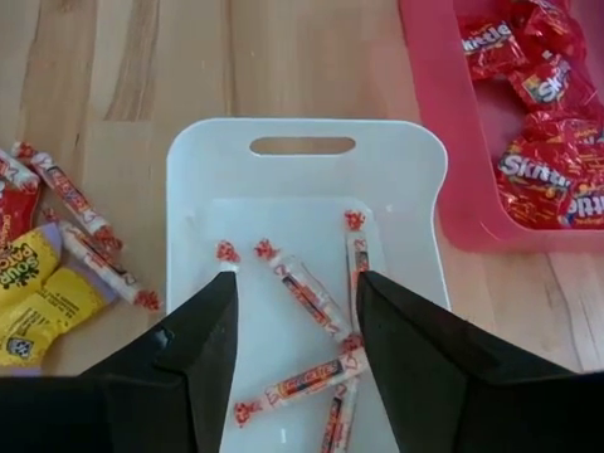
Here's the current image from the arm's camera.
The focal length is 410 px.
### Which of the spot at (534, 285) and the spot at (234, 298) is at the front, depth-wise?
spot at (234, 298)

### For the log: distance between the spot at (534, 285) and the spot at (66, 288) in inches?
11.6

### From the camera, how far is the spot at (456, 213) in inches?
10.7

